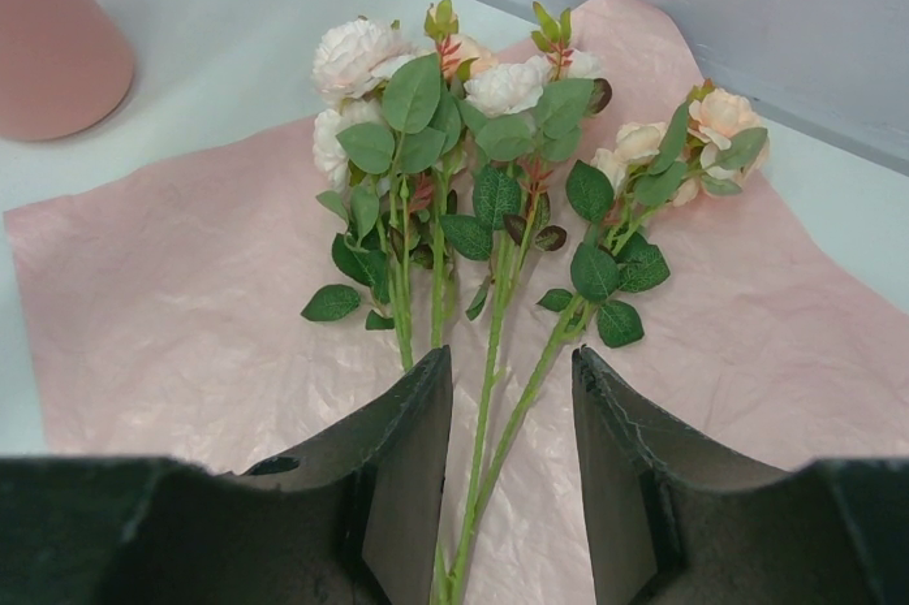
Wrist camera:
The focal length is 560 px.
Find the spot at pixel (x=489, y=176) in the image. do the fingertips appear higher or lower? Lower.
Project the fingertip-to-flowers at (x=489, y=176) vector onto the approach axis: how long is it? 22.3 centimeters.
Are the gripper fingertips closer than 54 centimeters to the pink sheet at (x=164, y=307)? Yes.
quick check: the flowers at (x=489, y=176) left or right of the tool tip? Left.
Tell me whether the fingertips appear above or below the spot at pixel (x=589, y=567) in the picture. Above.
